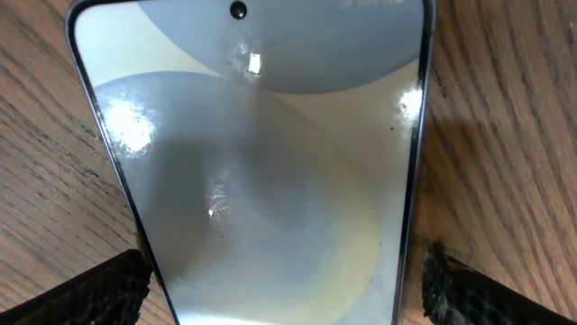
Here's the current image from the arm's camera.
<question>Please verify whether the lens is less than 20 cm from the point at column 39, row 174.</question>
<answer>yes</answer>
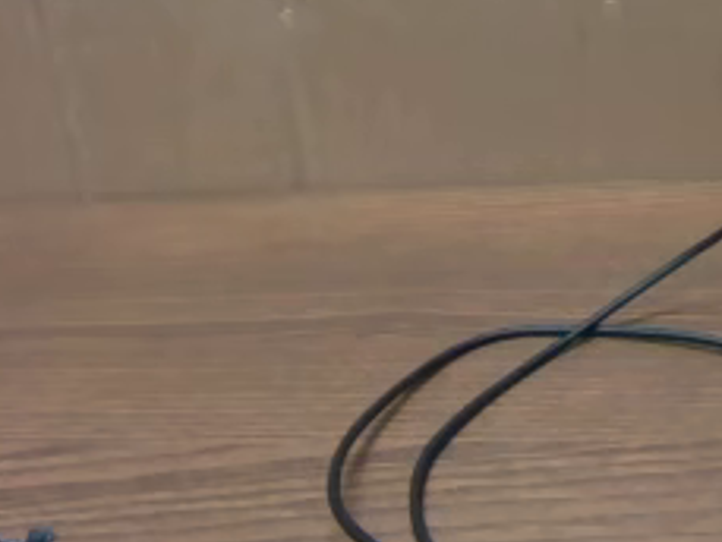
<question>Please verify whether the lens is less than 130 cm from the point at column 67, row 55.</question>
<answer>yes</answer>
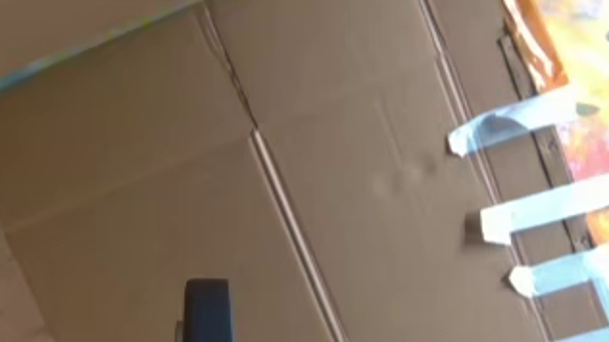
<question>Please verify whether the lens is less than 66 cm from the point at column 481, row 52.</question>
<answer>no</answer>
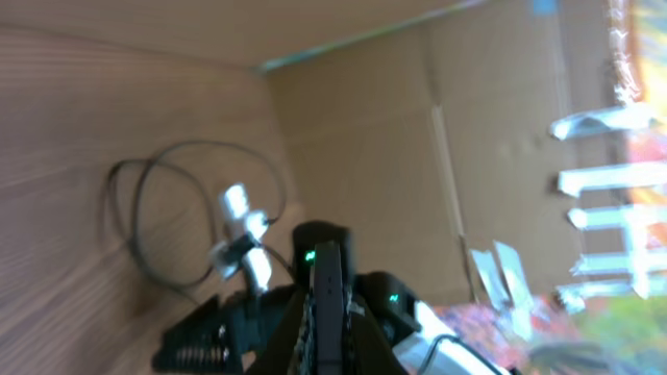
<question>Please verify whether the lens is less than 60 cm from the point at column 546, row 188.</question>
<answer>no</answer>
